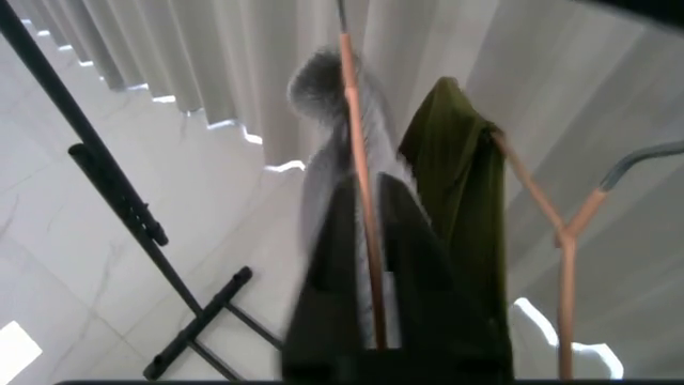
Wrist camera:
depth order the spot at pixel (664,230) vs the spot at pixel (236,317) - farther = spot at pixel (236,317)
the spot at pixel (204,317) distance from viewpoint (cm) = 106.0
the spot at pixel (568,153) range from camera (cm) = 72.7
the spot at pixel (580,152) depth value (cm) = 71.0
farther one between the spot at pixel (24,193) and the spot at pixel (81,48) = spot at pixel (81,48)
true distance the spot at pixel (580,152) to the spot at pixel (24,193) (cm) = 180.8
